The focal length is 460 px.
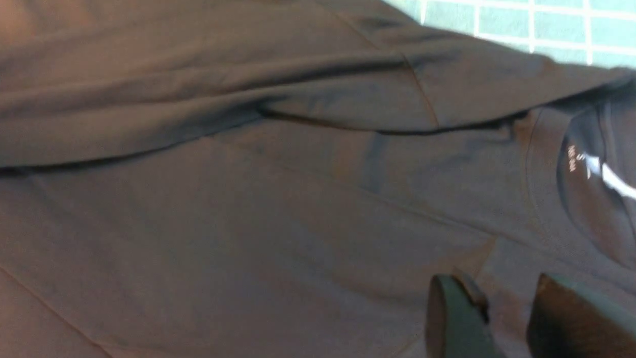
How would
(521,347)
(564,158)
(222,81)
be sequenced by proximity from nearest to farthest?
(521,347), (564,158), (222,81)

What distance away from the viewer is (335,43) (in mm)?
414

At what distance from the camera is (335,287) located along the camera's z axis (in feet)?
1.079

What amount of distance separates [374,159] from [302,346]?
15.0cm

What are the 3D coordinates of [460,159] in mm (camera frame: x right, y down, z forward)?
(112, -15, 362)

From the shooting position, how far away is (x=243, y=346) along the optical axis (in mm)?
316

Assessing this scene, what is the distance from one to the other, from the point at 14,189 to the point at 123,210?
94mm

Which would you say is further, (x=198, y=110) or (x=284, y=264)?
(x=198, y=110)

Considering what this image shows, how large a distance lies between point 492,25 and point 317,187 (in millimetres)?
218

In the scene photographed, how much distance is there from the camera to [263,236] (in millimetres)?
347

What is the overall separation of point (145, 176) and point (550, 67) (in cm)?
34.7

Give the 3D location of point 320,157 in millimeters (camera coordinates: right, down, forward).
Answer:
(2, -17, 371)

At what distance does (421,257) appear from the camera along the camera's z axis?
333 mm

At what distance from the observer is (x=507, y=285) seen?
32.2cm

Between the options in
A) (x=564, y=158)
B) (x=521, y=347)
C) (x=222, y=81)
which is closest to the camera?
(x=521, y=347)

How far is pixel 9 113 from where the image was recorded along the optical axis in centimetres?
40.3

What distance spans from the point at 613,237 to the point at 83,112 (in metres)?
0.430

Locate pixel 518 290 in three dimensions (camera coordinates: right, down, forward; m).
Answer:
(0.140, 0.078, 0.320)

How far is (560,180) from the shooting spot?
1.147 ft

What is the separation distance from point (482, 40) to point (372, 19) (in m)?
0.098

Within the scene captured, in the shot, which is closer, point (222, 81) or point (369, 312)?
point (369, 312)

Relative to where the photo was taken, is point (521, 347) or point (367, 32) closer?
point (521, 347)

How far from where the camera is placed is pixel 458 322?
89 mm
